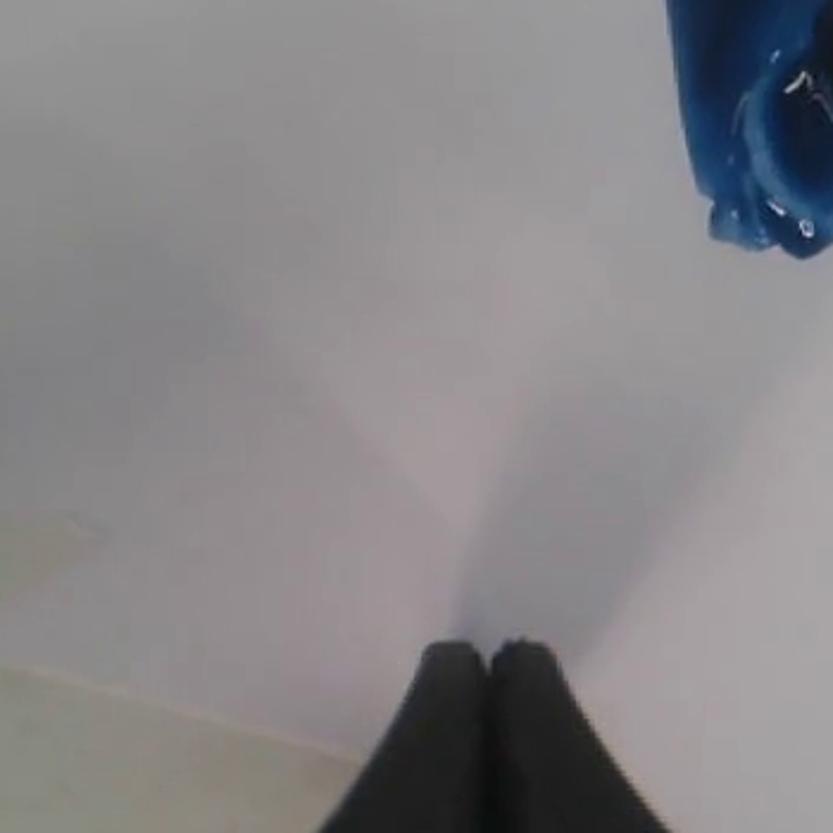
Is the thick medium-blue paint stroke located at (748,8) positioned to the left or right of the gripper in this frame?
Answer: Right.
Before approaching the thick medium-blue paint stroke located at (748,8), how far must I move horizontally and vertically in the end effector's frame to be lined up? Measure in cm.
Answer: Right by 3.3 cm, up by 6.8 cm.
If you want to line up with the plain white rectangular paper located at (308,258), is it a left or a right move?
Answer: Left.
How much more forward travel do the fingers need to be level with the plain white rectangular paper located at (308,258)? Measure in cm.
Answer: 1.7 cm.
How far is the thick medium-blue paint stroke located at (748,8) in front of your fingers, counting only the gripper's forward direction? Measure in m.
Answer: 0.056 m.
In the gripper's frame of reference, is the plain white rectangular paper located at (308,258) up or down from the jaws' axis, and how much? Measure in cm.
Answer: Up by 4.5 cm.
